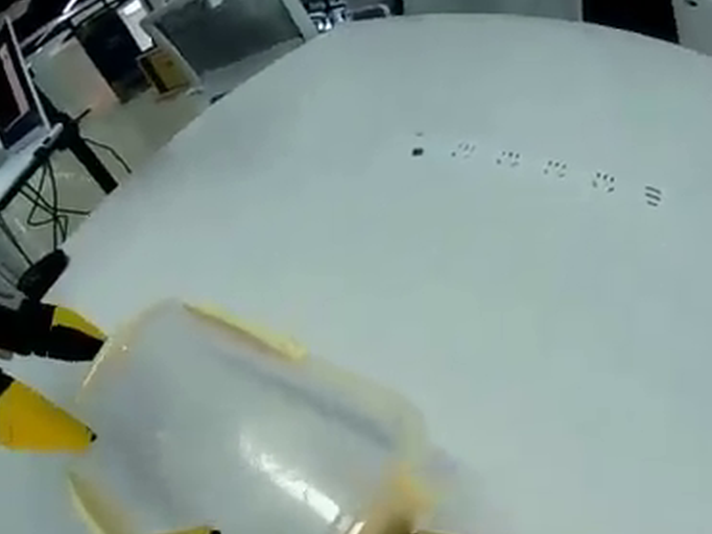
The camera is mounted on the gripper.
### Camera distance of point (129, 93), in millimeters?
4245

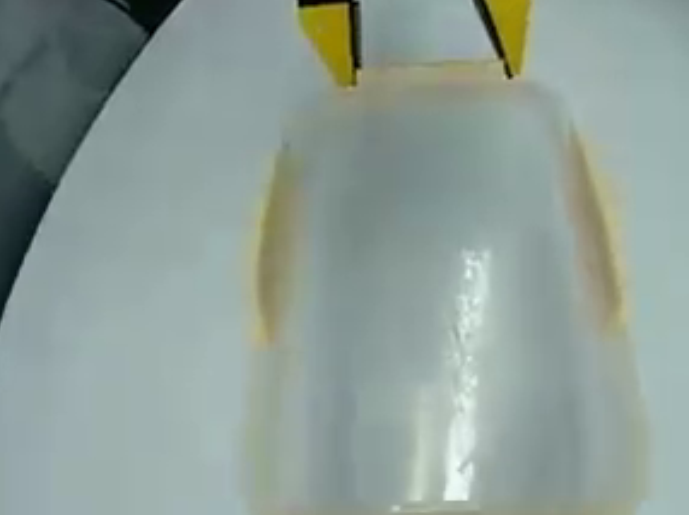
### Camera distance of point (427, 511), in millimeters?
160

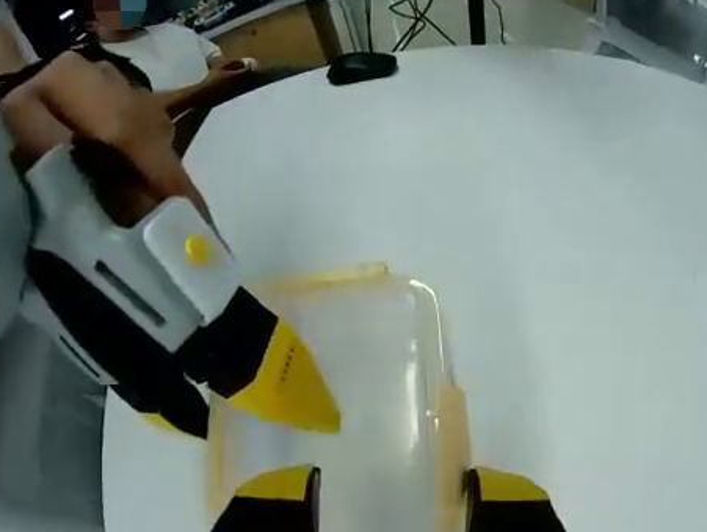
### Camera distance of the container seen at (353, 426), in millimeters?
191

